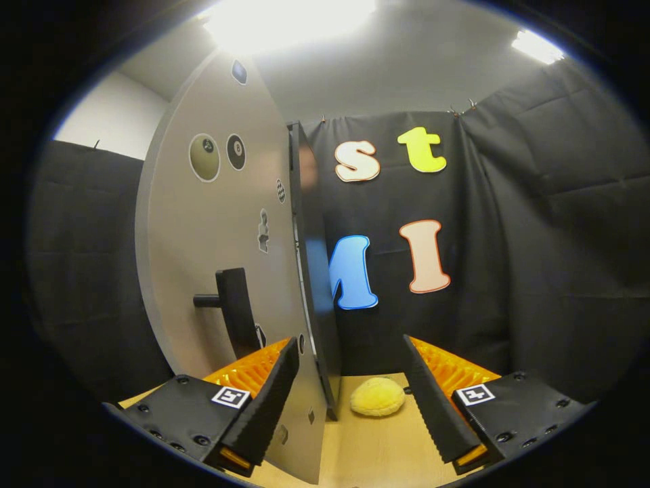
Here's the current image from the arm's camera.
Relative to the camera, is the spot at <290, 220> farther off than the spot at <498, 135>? No
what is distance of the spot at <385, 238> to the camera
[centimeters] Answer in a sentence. It's 71.9cm away.
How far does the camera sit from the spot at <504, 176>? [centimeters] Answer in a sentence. The spot at <504, 176> sits about 54.4cm away.
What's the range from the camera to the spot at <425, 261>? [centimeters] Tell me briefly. Somewhere near 69.1cm.
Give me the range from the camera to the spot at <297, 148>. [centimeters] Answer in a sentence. I'd estimate 42.1cm.
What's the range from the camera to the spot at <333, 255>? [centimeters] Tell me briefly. 72.6cm.
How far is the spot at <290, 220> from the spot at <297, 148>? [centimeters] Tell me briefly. Estimated: 17.8cm.
